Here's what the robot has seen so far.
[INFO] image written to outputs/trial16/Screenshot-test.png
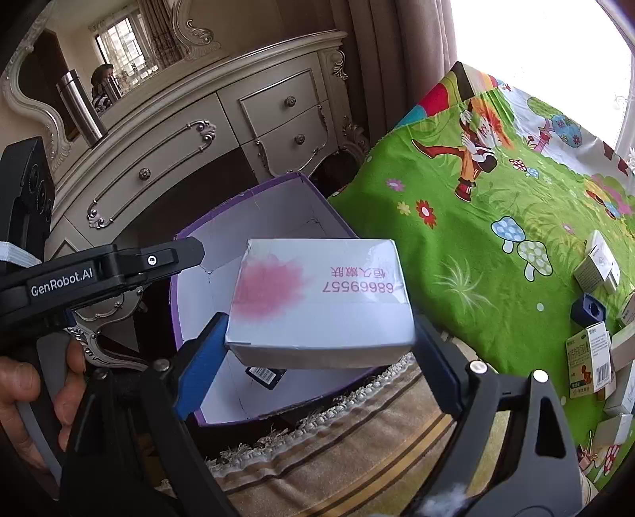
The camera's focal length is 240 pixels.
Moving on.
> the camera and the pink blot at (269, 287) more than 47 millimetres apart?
yes
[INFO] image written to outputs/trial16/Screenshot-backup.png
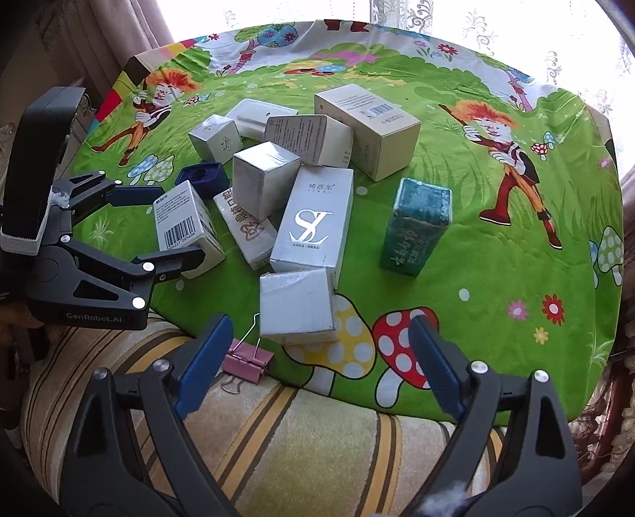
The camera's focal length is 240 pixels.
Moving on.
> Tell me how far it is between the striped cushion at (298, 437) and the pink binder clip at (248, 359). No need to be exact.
approx. 57 millimetres
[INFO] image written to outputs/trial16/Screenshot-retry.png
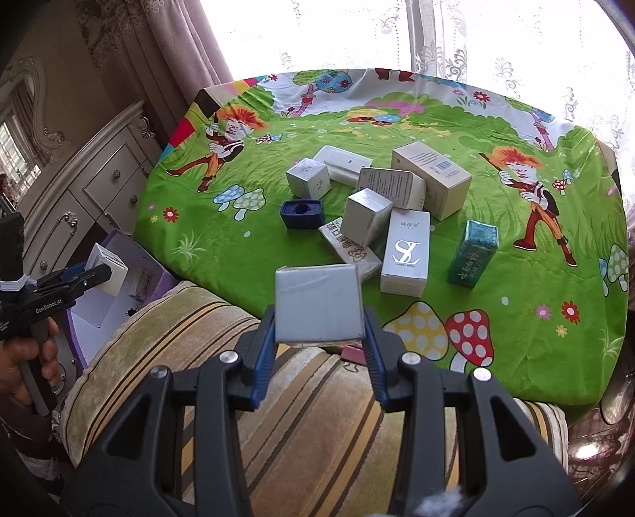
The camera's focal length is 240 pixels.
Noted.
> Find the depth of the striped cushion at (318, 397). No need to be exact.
approx. 138 millimetres
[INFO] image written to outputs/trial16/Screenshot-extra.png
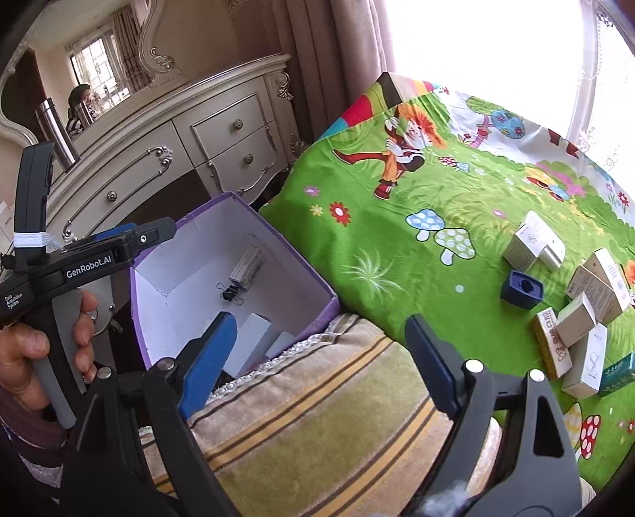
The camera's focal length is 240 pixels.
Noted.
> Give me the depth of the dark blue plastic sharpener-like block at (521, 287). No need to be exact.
approx. 193 millimetres
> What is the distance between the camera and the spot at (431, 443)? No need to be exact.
approx. 104 millimetres
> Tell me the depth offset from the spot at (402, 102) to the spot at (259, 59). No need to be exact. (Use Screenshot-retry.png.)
approx. 122 millimetres
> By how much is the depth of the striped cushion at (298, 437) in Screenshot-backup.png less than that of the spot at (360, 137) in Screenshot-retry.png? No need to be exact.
315 millimetres
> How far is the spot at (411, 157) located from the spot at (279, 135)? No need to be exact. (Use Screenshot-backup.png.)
approx. 124 millimetres
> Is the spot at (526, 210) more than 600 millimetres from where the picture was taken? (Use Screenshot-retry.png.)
no
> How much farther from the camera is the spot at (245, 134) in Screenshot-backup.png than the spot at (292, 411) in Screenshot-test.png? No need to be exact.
65 millimetres
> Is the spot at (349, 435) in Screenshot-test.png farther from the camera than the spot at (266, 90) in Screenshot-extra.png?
no
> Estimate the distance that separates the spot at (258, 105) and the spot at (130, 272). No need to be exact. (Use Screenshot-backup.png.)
approx. 244 millimetres
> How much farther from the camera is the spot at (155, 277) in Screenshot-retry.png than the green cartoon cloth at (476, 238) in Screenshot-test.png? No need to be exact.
202 millimetres
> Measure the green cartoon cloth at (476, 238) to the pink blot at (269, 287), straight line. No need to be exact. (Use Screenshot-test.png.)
approx. 242 millimetres
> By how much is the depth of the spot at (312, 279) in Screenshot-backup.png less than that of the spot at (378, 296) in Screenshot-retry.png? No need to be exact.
103 millimetres
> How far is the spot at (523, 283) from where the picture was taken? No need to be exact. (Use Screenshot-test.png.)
approx. 195 millimetres
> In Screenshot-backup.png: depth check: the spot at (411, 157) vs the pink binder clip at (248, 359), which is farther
the spot at (411, 157)
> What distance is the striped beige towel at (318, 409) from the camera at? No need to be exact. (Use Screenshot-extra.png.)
approx. 130 millimetres
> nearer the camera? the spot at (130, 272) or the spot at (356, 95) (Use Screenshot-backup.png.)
the spot at (130, 272)
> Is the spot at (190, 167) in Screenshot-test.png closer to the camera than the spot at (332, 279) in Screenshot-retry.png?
no
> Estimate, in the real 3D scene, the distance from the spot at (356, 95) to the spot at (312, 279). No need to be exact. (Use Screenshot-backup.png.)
approx. 180 millimetres
